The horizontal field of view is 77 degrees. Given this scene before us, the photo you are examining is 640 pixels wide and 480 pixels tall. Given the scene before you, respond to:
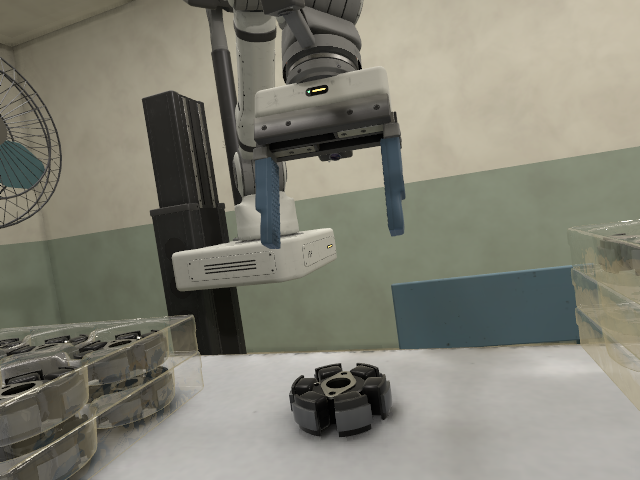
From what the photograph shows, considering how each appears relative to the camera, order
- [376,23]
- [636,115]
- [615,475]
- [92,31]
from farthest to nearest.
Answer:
[92,31] > [376,23] > [636,115] > [615,475]

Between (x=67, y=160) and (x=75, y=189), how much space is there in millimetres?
248

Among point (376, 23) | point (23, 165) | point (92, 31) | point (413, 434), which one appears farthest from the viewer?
point (92, 31)

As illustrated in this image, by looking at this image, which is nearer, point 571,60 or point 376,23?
point 571,60

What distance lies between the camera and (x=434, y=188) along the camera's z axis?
8.068 feet

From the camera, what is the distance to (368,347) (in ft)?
8.812

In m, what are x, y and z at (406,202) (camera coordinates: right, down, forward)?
(0.542, -0.235, 2.518)

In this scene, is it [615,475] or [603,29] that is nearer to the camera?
[615,475]

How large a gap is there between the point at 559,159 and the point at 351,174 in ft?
3.905

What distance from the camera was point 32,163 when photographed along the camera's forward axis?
93.4 centimetres

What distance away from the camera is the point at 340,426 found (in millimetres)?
243

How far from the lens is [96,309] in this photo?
3381 millimetres

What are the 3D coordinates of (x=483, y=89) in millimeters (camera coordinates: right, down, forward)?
(947, -871, 2327)

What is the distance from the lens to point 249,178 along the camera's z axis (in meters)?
0.895

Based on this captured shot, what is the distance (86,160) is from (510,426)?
3713 millimetres

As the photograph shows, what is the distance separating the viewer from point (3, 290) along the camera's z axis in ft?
10.178

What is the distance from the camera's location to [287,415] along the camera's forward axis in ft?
0.931

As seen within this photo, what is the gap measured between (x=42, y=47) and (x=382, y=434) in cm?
418.2

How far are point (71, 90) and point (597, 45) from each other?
11.996 feet

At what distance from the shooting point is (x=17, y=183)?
0.969 meters

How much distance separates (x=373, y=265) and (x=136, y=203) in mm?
1921

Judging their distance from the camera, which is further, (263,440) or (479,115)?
(479,115)

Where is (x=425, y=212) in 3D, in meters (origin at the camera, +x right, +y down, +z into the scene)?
(0.654, -0.170, 2.489)
